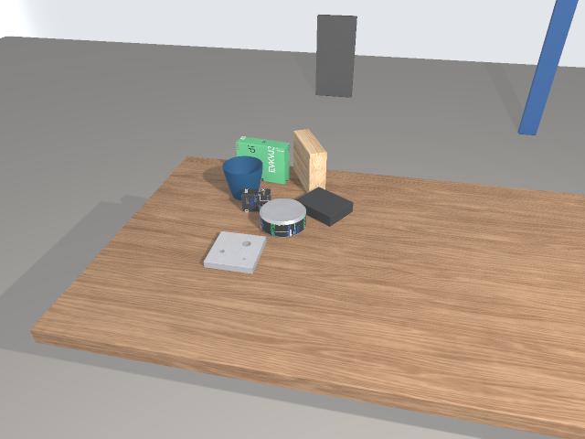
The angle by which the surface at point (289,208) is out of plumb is 90°.
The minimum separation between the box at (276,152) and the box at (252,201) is 8.6cm.
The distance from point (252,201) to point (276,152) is 12.8cm.
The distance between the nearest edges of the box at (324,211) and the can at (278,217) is 1.1cm.
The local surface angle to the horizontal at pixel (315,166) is 90°.
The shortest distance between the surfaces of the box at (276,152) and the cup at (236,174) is 2.2cm.
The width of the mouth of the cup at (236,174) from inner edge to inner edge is 7.6cm.
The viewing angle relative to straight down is 56°.
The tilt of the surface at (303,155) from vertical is 1°.
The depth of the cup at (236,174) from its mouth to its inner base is 6.5cm.
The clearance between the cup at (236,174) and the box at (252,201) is 0.8cm.
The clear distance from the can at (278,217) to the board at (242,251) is 1.6cm.
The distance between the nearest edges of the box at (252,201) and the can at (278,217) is 0.9cm.
